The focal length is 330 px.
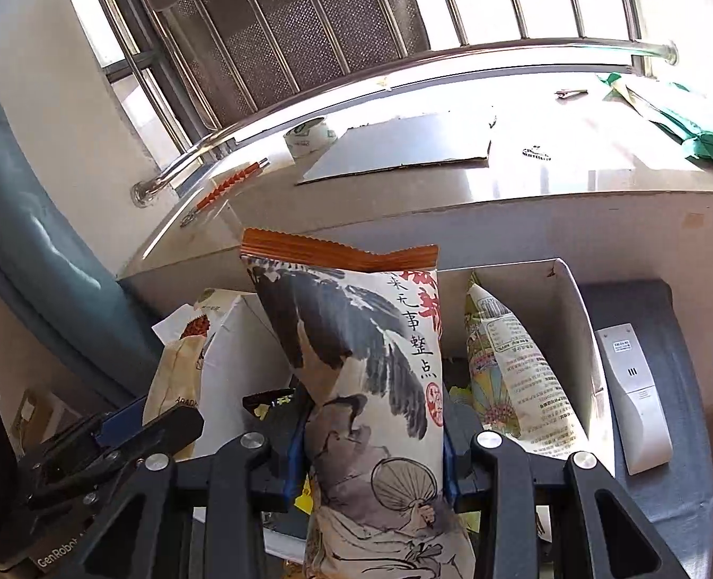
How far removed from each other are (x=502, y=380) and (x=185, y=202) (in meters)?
0.785

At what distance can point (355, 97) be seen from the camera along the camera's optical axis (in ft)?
2.401

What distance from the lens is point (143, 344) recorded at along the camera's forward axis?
0.535m

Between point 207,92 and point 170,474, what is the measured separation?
0.898 m

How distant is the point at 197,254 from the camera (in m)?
0.435

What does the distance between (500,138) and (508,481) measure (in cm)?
40.7

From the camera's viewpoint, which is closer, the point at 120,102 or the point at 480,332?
the point at 480,332

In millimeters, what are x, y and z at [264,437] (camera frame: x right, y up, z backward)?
(-25, -39, -79)

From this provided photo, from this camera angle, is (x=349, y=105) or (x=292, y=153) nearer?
(x=292, y=153)

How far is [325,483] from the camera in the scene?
72 mm

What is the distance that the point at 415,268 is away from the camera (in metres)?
0.104

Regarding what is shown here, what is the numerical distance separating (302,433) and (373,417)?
0.92 inches

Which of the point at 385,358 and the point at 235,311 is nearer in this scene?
the point at 385,358

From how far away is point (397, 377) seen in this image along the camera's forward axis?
0.079 metres

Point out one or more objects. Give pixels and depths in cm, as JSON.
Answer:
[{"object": "white remote", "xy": [636, 400], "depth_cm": 18.2}, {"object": "printed snack bag", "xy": [517, 380], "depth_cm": 17.5}, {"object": "ink-painting snack bag", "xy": [373, 384], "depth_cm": 7.7}]

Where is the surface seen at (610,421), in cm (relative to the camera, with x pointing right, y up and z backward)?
(12.5, -6.5, -11.5)

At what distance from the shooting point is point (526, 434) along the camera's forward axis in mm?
156

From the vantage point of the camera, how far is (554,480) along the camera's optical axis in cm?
6.1
